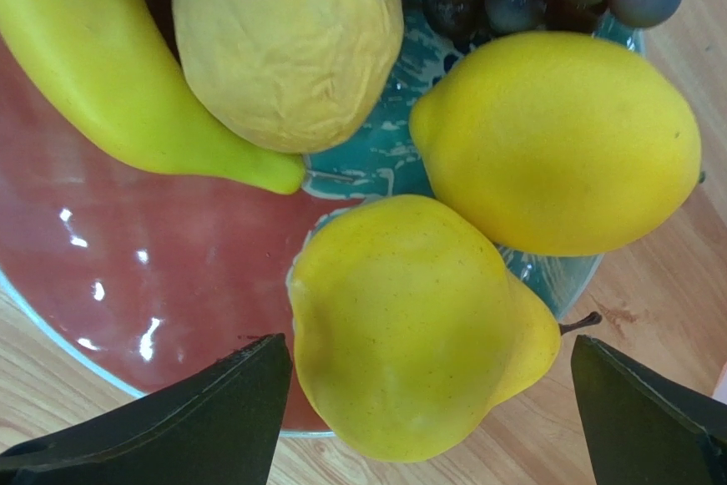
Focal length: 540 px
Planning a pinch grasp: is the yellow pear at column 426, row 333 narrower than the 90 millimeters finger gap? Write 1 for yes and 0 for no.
1
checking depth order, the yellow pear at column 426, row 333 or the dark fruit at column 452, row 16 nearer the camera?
yellow pear
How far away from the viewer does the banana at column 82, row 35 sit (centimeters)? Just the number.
12.3
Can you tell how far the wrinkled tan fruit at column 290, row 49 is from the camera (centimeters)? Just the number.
12.1
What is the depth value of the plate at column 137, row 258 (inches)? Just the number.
6.5
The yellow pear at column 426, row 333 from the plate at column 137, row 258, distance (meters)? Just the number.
0.097
